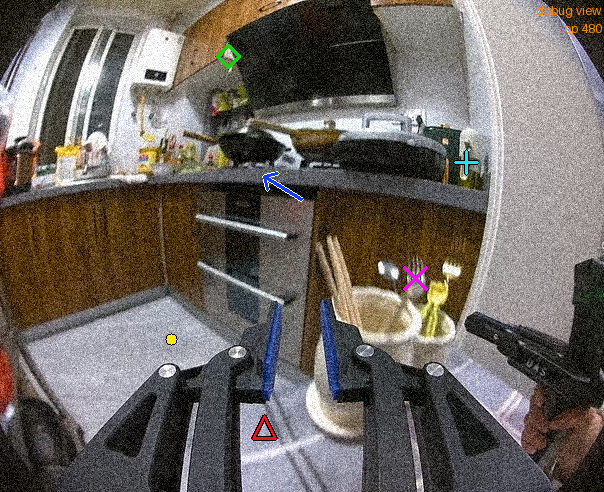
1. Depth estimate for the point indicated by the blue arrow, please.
68.2 centimeters
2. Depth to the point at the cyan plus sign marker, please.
39.4 centimeters
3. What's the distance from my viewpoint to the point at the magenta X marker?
27.6 centimeters
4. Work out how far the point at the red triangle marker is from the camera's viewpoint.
20.6 centimeters
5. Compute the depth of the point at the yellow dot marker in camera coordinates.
99.7 centimeters
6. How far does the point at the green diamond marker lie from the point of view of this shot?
100.1 centimeters
